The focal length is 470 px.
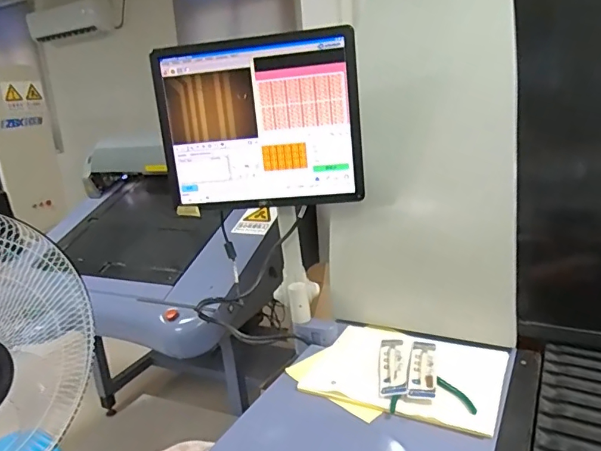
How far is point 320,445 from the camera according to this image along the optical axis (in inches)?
26.50

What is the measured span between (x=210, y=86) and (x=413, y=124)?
0.395 meters

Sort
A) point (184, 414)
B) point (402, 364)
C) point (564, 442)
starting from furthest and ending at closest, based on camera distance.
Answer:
point (184, 414)
point (402, 364)
point (564, 442)

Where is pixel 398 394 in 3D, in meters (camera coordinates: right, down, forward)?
(0.156, 0.268, 0.750)

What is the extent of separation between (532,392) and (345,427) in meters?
0.312

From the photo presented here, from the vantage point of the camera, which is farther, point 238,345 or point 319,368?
point 238,345

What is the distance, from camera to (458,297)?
91.4 cm

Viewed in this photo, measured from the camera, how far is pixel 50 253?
83.4cm

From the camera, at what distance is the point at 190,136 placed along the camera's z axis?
2.892 feet

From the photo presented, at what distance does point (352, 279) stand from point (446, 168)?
300 millimetres

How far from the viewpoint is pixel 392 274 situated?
3.212ft

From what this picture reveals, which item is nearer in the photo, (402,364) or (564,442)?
(564,442)

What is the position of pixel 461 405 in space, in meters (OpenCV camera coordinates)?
(0.242, 0.272, 0.710)

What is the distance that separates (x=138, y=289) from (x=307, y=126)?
966 mm

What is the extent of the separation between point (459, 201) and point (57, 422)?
813mm

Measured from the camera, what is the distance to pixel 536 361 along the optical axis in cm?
83.4

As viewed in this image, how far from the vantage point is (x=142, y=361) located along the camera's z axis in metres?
2.435

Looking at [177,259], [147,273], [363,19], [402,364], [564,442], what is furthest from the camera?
[177,259]

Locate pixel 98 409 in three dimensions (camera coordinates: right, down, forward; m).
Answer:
(-0.938, 0.855, 2.191)

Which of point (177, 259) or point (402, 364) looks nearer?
point (402, 364)

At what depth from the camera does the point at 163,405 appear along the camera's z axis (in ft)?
4.035

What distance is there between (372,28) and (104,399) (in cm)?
203.2

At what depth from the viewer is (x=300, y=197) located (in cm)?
88.6
